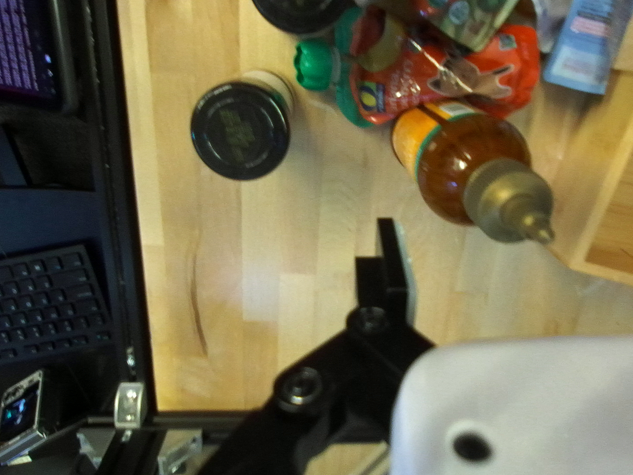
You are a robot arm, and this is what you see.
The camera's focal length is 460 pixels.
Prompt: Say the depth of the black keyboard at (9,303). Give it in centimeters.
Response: ~56.0 centimetres

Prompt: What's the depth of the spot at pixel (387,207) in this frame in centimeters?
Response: ~33.8 centimetres

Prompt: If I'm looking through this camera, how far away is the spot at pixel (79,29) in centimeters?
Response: ~28.3 centimetres

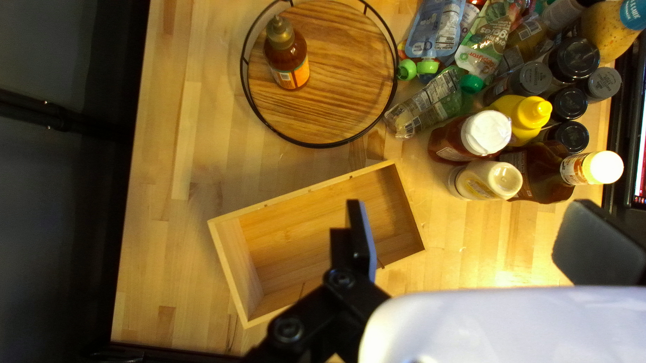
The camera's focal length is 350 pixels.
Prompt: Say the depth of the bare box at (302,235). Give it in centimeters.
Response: ~56.3 centimetres

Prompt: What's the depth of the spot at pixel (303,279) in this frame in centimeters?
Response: ~56.1 centimetres

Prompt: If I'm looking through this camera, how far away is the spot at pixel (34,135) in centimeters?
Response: ~57.6 centimetres

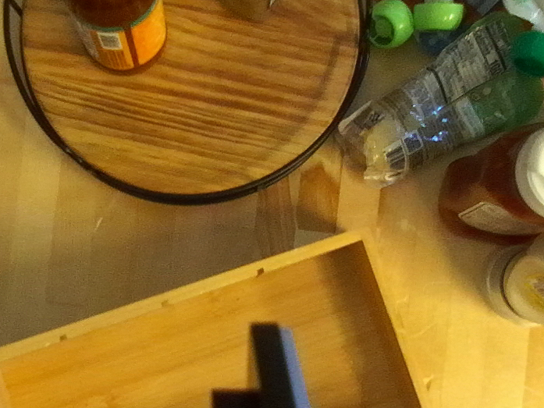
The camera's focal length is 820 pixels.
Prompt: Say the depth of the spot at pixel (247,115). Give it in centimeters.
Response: ~56.2 centimetres

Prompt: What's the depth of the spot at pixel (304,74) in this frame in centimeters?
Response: ~56.8 centimetres

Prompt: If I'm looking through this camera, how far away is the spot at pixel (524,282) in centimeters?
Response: ~51.4 centimetres

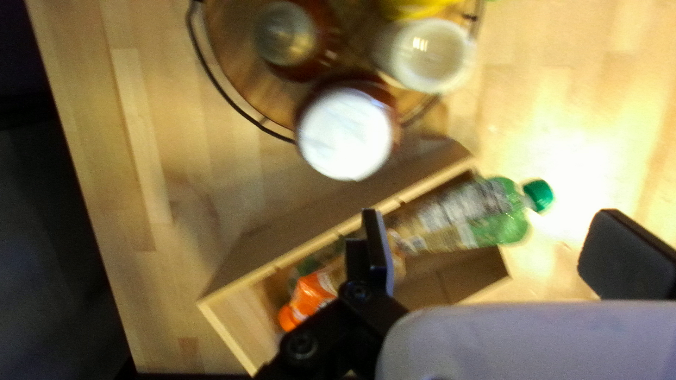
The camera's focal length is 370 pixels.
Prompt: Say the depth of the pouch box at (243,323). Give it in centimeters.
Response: ~36.2 centimetres

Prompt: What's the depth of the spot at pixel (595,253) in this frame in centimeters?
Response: ~14.4 centimetres

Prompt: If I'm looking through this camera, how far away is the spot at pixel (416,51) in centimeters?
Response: ~20.3 centimetres

